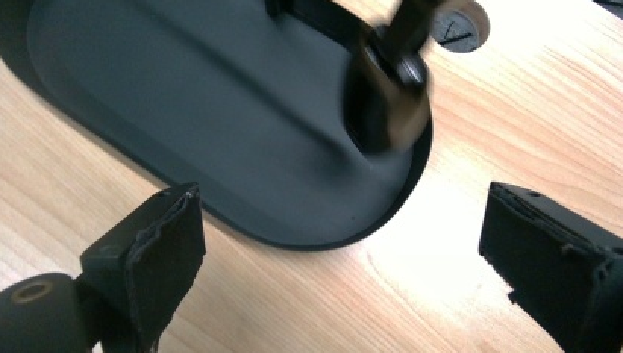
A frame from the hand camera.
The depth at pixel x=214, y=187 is twenty-two centimetres.
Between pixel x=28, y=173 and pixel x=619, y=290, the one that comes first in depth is pixel x=619, y=290.
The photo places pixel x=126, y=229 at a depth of seven centimetres.
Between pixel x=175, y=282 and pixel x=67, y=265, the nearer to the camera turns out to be pixel x=175, y=282.
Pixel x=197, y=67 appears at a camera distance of twenty-three centimetres.
